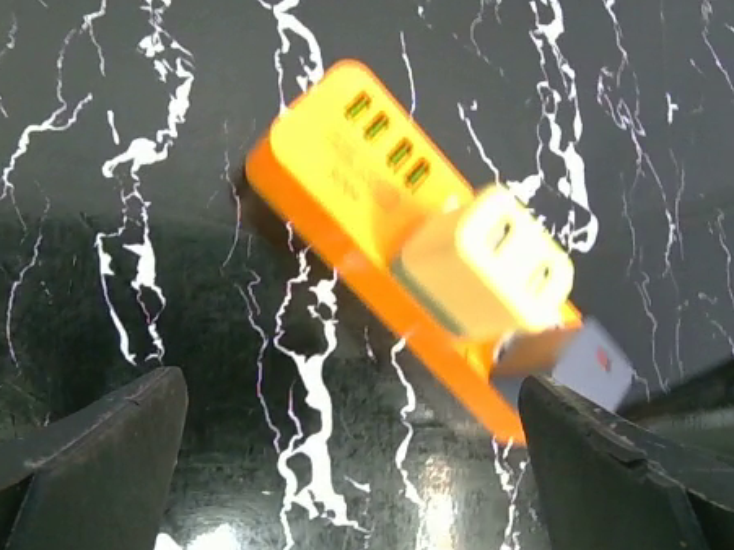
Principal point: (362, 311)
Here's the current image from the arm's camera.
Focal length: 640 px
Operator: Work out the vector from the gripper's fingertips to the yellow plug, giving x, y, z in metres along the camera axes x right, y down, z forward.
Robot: (0.035, -0.033, 0.028)
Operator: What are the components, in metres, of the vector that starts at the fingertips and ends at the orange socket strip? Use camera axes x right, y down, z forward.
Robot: (-0.003, -0.067, 0.061)
